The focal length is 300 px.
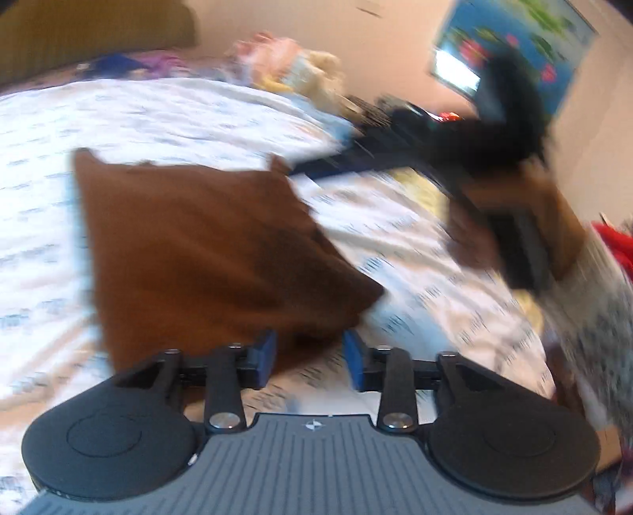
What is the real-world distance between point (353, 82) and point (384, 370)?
7.408 ft

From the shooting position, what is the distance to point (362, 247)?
0.34 meters

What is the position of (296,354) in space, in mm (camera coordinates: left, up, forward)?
(11, -63, 208)

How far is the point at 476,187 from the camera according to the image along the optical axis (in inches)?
5.92

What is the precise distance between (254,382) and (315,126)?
1.902ft

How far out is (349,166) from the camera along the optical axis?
0.558 feet

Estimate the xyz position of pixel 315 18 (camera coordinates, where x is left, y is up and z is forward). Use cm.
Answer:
(-3.3, 177.8, 155.8)

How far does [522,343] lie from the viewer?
1.053 feet

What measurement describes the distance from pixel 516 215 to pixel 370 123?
888 mm

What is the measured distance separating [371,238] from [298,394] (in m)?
0.21

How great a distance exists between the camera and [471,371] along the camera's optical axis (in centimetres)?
8.2

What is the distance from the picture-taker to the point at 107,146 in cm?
32.2

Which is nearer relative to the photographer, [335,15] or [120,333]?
[120,333]

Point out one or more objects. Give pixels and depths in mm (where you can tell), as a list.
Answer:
- brown garment (206, 254)
- white printed bedspread (119, 115): 384 mm

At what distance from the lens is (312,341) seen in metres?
0.22

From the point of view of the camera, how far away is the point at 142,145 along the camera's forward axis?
35.2 cm

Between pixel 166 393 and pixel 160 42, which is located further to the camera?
pixel 160 42

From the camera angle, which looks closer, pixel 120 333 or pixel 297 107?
pixel 120 333
